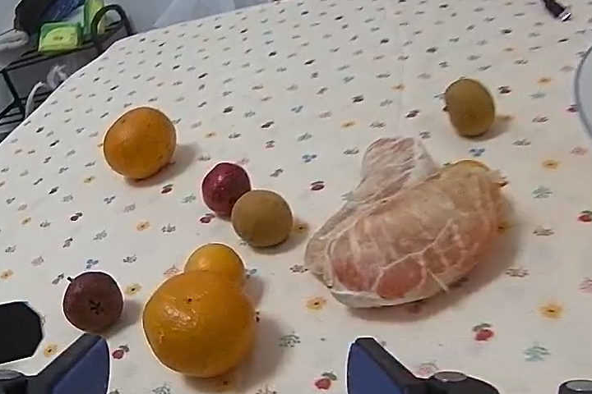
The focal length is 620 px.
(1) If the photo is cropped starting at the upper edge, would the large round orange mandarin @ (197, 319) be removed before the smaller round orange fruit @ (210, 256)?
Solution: No
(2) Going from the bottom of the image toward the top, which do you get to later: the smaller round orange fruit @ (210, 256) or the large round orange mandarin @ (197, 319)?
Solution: The smaller round orange fruit
